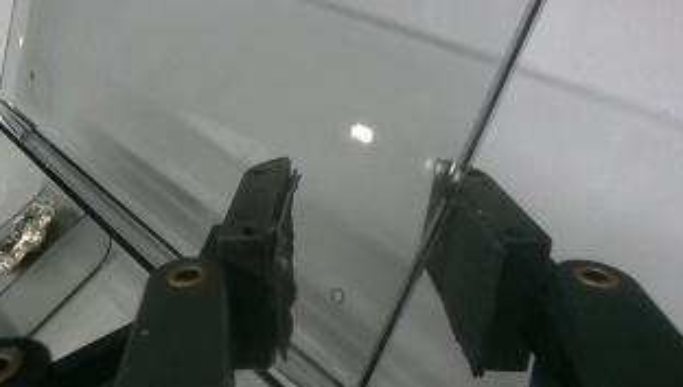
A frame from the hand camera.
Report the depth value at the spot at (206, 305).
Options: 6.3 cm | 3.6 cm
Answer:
6.3 cm
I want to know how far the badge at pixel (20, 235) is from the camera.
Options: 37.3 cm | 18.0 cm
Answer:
18.0 cm
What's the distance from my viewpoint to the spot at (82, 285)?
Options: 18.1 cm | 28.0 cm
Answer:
18.1 cm
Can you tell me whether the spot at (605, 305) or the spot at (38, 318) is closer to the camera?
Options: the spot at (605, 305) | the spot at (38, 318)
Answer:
the spot at (605, 305)
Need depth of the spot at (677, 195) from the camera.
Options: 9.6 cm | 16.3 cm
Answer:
16.3 cm
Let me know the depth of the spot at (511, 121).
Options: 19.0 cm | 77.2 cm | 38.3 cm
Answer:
19.0 cm
